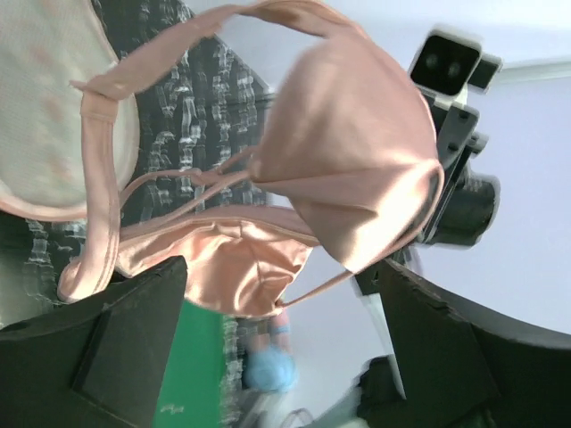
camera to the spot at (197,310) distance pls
43.8 cm.
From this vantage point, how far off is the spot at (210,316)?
50.1 cm.
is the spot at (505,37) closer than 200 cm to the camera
Yep.
